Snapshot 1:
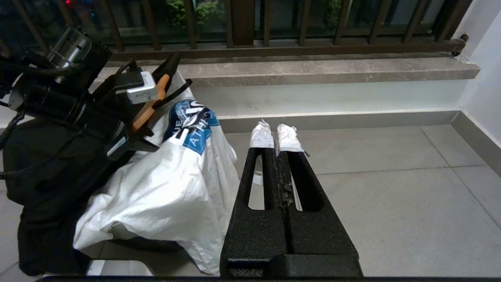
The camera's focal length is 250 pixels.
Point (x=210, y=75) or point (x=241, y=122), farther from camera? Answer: Point (x=241, y=122)
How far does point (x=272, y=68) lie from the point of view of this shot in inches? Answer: 34.2 in
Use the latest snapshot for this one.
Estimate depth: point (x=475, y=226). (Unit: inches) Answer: 29.1 in
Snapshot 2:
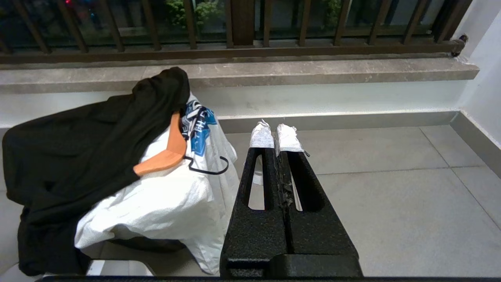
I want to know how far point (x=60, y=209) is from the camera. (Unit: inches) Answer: 15.9 in
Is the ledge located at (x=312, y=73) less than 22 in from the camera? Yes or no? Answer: No
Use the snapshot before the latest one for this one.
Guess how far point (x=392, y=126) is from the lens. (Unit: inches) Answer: 40.1 in
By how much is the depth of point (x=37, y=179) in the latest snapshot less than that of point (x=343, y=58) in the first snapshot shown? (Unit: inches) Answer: 16.7 in
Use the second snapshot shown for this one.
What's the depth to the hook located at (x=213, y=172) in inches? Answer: 19.2 in
